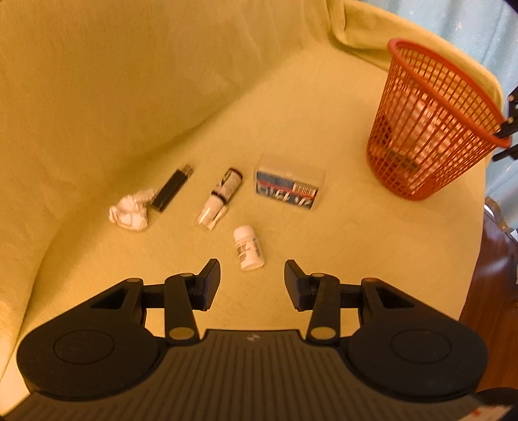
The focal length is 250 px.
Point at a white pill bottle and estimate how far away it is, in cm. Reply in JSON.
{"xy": [248, 248], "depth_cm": 27.0}
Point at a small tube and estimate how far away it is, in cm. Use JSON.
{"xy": [222, 191], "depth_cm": 30.5}
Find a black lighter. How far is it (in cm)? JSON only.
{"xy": [172, 189], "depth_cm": 33.0}
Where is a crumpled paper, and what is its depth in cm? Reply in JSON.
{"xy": [131, 212], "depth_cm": 29.2}
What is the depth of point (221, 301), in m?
0.265
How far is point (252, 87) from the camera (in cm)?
44.3
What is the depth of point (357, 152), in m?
0.378
